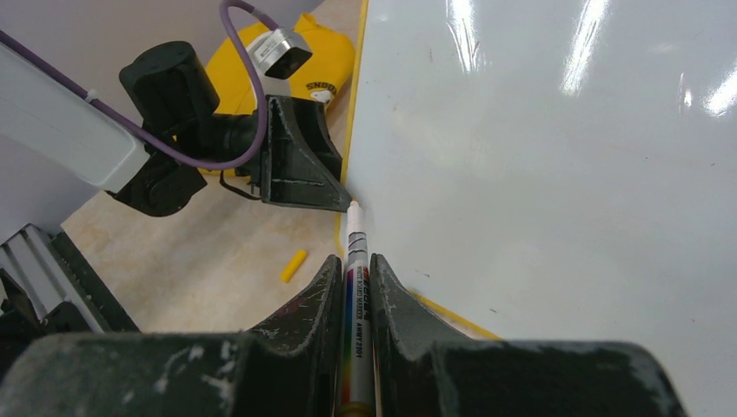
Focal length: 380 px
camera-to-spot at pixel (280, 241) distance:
469mm
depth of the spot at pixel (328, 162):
373mm
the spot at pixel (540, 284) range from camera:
288mm
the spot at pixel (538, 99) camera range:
250mm
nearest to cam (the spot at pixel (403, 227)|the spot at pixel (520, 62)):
the spot at pixel (520, 62)
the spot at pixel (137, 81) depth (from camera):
315mm
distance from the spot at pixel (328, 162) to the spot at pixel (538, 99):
199mm
